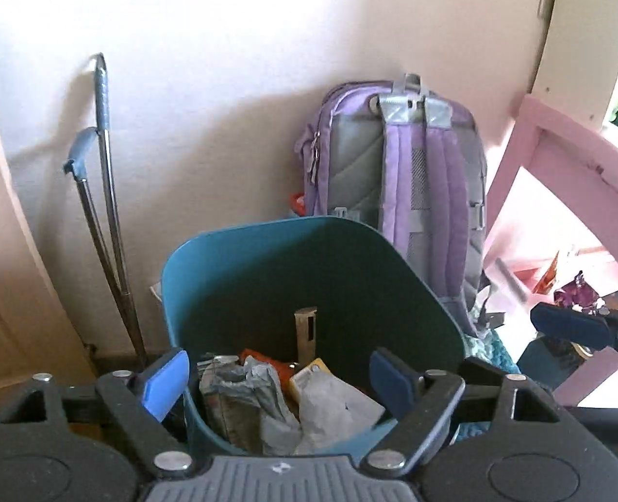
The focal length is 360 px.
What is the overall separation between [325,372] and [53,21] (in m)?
0.601

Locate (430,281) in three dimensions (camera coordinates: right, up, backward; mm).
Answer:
(210, -50, -600)

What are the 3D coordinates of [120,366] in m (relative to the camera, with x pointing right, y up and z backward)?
(-0.485, -0.297, -0.815)

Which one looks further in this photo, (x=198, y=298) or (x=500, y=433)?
(x=198, y=298)

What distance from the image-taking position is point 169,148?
0.547m

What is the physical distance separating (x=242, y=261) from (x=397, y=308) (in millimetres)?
169

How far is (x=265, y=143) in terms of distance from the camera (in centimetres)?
59.4

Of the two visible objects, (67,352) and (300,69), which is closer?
(300,69)

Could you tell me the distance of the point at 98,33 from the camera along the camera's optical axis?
1.275 feet

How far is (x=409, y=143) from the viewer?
53.8cm

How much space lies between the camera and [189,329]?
366 millimetres

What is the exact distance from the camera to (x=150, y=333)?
80.8 centimetres

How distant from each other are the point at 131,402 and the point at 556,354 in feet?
3.711

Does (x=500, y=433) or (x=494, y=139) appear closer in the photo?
(x=500, y=433)

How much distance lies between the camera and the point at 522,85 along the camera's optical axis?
63.7 cm

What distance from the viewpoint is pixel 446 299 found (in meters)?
0.597

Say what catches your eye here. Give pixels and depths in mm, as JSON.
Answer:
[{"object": "purple backpack", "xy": [405, 176], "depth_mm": 537}, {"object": "trash", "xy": [278, 394], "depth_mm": 351}, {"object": "shiny purple wrapper", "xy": [580, 291], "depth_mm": 907}, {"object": "teal bin", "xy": [317, 274], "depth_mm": 429}]

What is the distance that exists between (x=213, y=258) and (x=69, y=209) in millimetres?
396
